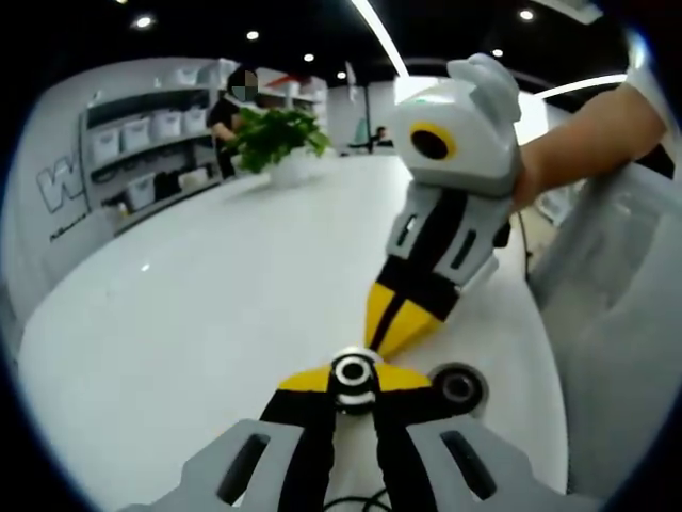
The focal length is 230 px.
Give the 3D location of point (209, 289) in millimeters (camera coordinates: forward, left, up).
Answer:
(231, 165, -33)

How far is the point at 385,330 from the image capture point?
0.14m

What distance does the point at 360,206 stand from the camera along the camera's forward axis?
0.46 meters

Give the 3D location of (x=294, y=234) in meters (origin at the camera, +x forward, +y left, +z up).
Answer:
(0.351, 0.086, 0.044)

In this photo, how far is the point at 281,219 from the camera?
419 mm

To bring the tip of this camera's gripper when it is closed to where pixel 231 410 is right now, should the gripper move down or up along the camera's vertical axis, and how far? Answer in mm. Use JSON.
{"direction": "down", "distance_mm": 39}

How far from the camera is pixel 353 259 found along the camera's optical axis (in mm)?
271

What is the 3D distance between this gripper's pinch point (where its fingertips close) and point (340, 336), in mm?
55

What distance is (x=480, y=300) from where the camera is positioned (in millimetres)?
190

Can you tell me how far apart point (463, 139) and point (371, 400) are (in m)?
0.14

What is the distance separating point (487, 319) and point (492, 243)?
3.65 inches

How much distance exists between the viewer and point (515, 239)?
295 millimetres

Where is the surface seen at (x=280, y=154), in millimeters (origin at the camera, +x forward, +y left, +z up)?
(629, 211, 335)

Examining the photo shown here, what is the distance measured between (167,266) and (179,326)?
185mm

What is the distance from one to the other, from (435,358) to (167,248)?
1.626 feet

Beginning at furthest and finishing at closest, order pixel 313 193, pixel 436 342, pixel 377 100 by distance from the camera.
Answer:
pixel 377 100, pixel 313 193, pixel 436 342

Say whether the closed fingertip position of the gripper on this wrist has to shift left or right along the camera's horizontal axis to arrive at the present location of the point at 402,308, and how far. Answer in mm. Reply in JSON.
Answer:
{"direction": "right", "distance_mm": 28}

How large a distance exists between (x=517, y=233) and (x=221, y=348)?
45.1cm

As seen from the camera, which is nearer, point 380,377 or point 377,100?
point 380,377

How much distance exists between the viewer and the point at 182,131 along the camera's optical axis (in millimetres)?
1449

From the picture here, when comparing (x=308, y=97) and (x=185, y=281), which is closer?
(x=185, y=281)

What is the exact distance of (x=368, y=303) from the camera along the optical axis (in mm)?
153

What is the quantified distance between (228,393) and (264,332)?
0.06 metres

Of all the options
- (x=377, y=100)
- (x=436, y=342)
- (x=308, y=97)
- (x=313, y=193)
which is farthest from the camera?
(x=377, y=100)

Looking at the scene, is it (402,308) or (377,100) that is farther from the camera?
(377,100)

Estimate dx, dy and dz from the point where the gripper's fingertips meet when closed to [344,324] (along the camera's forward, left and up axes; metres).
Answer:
(0.064, 0.007, 0.007)

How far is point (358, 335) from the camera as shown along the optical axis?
169 millimetres
